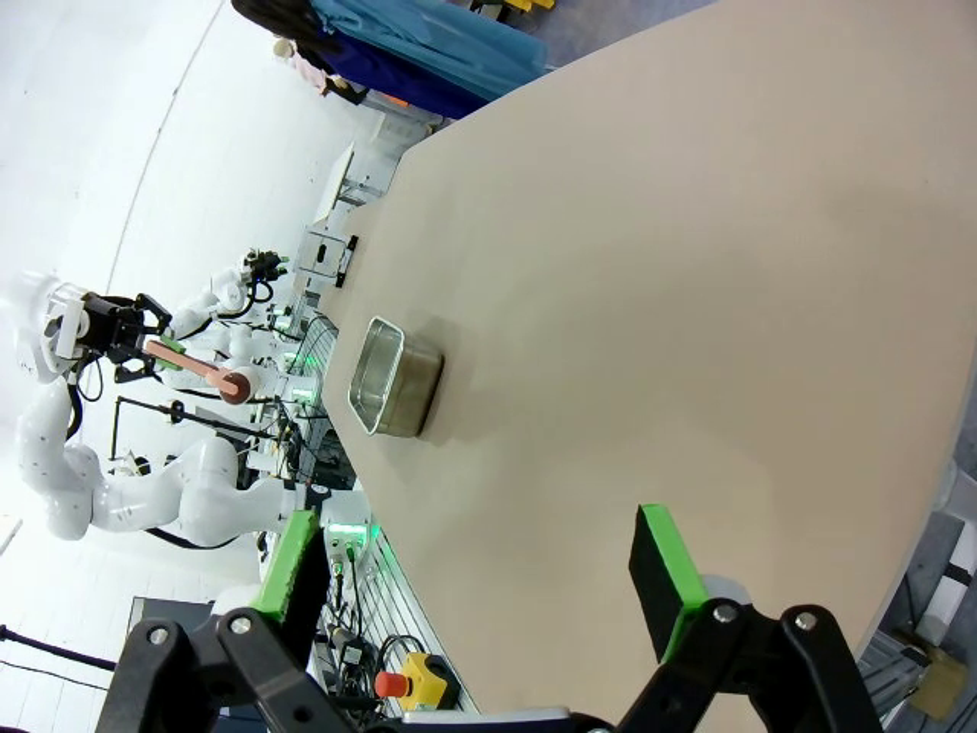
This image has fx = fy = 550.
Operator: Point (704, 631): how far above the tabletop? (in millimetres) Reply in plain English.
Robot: Its height is 156 millimeters.
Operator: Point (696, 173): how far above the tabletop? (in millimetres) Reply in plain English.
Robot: It's 0 millimeters up.
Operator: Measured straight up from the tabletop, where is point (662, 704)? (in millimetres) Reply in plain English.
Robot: It's 169 millimeters up.
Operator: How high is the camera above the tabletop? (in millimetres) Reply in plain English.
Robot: It's 240 millimeters up.
